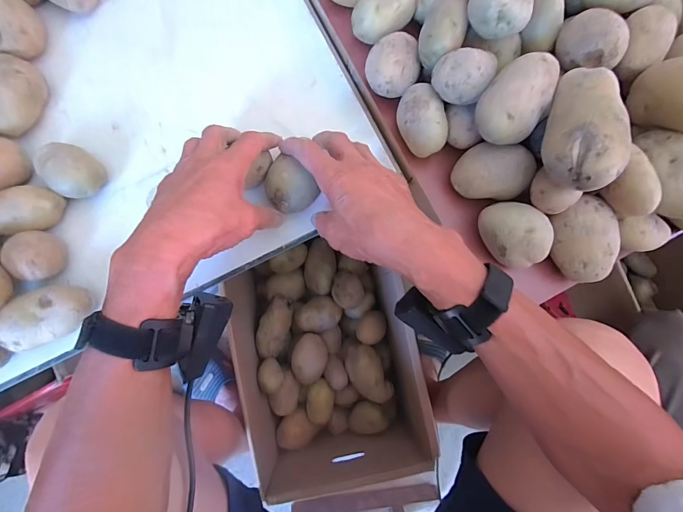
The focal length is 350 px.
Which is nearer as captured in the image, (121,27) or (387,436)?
(121,27)

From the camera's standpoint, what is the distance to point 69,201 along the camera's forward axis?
37.5 cm

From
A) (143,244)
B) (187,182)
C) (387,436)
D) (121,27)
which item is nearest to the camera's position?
(143,244)

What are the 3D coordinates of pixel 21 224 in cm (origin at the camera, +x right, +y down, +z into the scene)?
(-32.2, -3.2, 34.8)

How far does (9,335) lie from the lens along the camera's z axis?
33.1 cm

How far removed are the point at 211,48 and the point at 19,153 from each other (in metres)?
0.23

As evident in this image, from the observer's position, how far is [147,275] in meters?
0.24

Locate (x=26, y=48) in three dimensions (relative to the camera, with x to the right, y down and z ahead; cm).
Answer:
(-34.2, -22.5, 37.5)

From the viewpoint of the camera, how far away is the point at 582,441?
0.25 meters

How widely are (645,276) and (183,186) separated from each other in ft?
3.10

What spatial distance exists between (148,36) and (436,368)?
71.8 centimetres

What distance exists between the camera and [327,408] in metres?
0.63

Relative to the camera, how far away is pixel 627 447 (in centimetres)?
23.2

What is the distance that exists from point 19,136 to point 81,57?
117 mm

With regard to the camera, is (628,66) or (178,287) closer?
(178,287)

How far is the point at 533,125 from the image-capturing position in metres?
0.33

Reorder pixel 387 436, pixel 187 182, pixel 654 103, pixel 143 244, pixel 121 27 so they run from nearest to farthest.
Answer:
pixel 143 244 → pixel 187 182 → pixel 654 103 → pixel 121 27 → pixel 387 436

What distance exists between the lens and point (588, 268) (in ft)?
1.14

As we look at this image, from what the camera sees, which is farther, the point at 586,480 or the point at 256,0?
the point at 256,0

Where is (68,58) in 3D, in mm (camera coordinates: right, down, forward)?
(-321, -232, 406)

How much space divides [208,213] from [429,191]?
242 mm

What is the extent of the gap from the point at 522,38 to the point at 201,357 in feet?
1.51

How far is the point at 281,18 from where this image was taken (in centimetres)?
42.2
